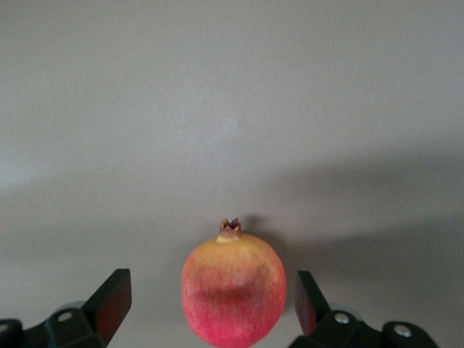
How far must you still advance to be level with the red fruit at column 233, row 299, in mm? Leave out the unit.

6

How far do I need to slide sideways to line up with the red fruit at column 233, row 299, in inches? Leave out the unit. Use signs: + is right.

0.4

